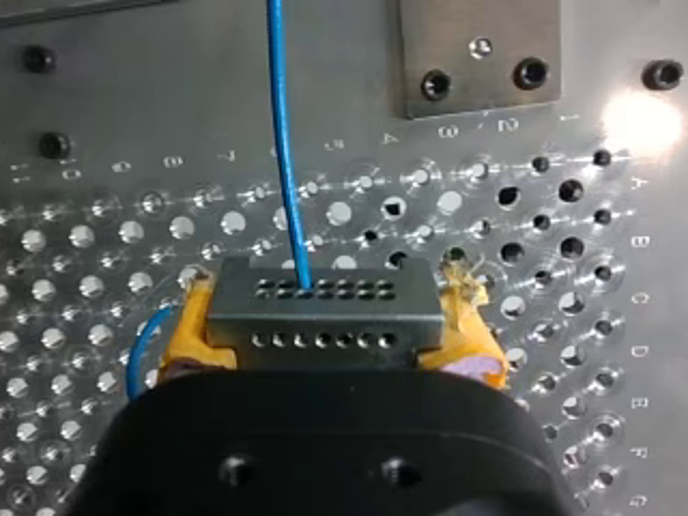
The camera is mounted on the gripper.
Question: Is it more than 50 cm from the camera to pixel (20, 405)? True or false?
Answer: false

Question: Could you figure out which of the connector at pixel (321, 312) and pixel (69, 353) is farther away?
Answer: pixel (69, 353)

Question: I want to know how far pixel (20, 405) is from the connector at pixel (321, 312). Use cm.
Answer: 20.0 cm

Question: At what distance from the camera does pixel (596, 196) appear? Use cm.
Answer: 22.8 cm

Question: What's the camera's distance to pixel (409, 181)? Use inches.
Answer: 9.1 in

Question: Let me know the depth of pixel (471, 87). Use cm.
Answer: 21.8 cm

